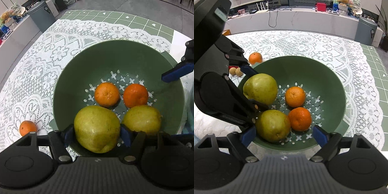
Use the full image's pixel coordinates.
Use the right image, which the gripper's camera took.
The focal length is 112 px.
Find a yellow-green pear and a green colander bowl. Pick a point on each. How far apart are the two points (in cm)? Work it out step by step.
Yellow-green pear: pixel (273, 125), depth ≈ 16.9 cm
Green colander bowl: pixel (331, 83), depth ≈ 20.9 cm
Gap across the image ≈ 13.2 cm
Depth gap = 20.9 - 16.9 = 4.0 cm
Total distance = √(gap across the image² + depth gap²) = √(13.2² + 4.0²) = 13.8 cm
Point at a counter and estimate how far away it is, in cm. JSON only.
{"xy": [286, 19], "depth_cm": 125.3}
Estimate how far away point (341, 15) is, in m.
1.008
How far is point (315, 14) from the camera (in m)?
1.076
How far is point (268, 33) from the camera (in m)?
0.502
